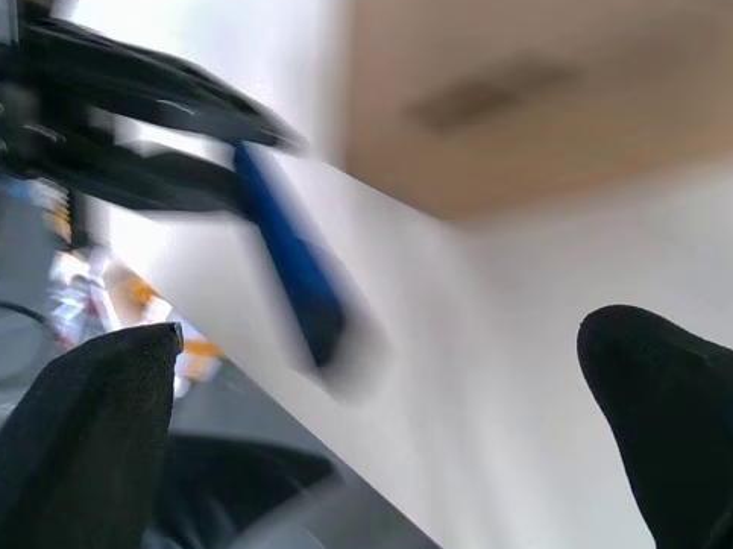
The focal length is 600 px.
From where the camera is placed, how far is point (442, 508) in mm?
198

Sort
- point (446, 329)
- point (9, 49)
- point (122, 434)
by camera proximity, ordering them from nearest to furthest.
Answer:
point (122, 434) → point (9, 49) → point (446, 329)

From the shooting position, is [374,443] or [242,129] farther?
[374,443]

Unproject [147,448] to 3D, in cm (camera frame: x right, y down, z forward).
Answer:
(-3.0, 2.4, 8.1)

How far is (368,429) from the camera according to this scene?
223 mm

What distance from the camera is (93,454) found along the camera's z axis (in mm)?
66

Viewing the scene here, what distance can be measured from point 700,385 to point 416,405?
0.479 feet

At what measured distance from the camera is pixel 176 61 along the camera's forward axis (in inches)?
6.37

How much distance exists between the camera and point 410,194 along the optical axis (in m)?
0.215

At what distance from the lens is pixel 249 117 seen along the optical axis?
0.158 metres

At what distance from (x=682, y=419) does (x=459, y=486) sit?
0.133 m

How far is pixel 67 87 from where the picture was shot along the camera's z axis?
15.7 cm

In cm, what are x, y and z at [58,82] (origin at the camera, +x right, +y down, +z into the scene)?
(-8.1, -5.0, 15.7)

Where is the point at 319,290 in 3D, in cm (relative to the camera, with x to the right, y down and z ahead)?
(-1.2, 0.4, 14.9)

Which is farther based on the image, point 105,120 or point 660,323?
point 105,120

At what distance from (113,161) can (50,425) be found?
125 millimetres

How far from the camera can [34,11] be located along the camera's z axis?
15.4 centimetres

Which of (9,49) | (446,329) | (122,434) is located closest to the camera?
(122,434)

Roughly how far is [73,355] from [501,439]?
0.466ft

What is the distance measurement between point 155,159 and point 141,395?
109 mm

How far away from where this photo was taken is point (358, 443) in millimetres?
224
